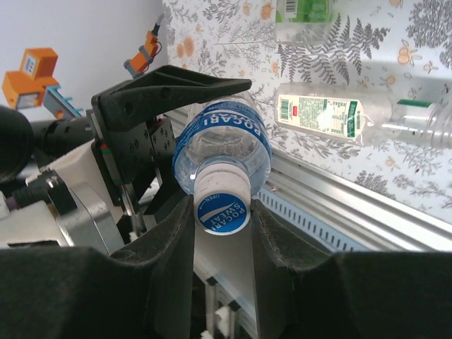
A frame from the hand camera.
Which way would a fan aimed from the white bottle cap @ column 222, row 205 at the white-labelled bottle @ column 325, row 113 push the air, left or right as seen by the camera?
right
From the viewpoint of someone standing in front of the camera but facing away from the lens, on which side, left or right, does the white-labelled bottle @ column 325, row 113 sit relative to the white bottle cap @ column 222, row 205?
right
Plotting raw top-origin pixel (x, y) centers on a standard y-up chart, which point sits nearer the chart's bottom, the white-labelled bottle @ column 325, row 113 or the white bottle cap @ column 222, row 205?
the white-labelled bottle
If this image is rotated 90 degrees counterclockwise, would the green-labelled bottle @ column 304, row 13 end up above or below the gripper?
above
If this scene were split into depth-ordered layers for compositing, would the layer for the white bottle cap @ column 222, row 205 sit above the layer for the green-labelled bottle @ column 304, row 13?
yes
